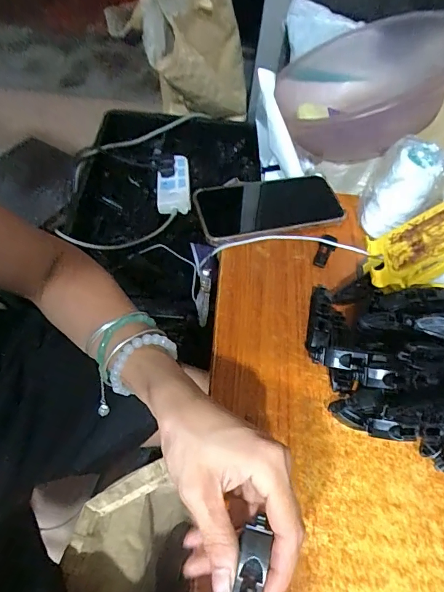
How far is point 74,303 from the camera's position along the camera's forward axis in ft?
1.115

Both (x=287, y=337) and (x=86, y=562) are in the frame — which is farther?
(x=86, y=562)

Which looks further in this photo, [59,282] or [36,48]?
[36,48]

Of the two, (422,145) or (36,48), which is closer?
(422,145)

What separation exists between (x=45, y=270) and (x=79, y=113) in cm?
155.9

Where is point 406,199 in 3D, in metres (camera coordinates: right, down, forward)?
(0.193, -0.101, 0.427)

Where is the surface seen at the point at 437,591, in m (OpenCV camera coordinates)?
(0.154, 0.211, 0.292)

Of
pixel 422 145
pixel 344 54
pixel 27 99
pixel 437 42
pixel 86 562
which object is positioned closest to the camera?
pixel 422 145

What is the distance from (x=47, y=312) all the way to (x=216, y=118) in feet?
2.964

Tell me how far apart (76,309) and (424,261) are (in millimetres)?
315

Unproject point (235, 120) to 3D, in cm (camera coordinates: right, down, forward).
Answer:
(3.7, -48.8, 113.6)

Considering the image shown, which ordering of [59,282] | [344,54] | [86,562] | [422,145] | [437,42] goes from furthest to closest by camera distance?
[344,54]
[437,42]
[86,562]
[422,145]
[59,282]

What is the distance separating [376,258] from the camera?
0.455 meters

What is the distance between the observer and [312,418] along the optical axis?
0.354 metres

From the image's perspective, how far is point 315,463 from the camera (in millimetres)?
332

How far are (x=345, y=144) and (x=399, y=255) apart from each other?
1.666ft

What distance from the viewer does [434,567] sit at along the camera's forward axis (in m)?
0.300

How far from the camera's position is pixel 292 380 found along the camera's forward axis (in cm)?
37.3

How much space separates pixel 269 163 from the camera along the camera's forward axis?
83.3 centimetres

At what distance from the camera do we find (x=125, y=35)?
94.1cm

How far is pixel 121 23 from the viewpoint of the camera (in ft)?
3.066

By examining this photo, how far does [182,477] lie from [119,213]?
0.827 metres

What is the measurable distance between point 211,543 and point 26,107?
1.772 meters
